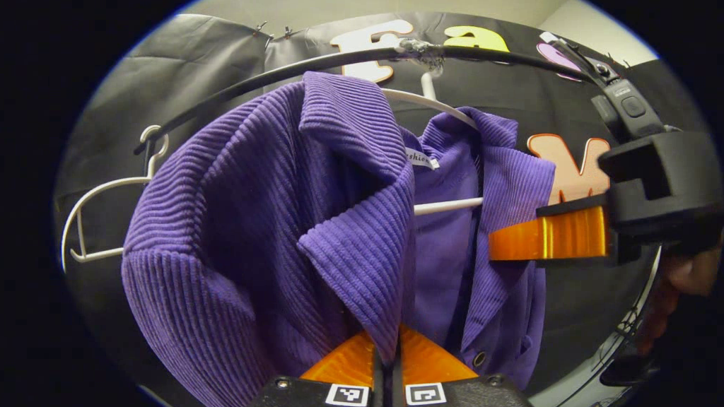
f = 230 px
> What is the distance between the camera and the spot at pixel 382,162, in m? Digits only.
0.095
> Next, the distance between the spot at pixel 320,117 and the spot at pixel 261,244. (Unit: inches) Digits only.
2.8
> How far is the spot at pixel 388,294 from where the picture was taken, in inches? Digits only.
3.3
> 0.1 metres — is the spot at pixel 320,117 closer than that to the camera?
yep
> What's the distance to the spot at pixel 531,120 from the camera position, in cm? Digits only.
42.0
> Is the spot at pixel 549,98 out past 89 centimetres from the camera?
nope
